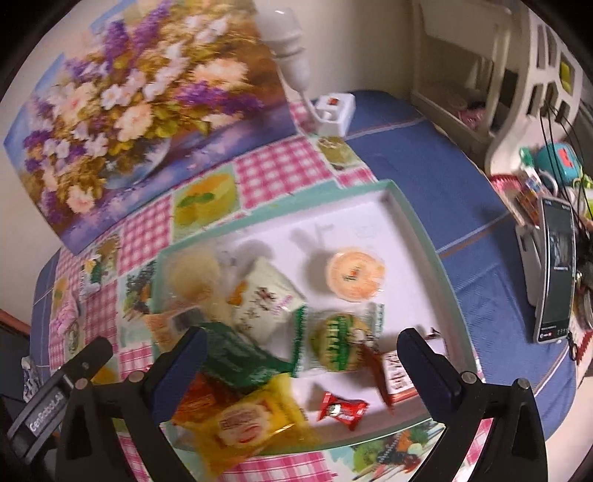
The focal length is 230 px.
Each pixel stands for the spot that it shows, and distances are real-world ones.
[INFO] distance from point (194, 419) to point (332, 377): 5 inches
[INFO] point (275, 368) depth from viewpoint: 7 inches
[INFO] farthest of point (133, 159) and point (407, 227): point (133, 159)
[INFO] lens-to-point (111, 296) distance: 11 inches
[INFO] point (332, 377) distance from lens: 7 inches
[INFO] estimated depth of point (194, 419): 6 inches
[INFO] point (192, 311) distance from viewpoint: 7 inches
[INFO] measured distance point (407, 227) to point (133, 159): 17 inches
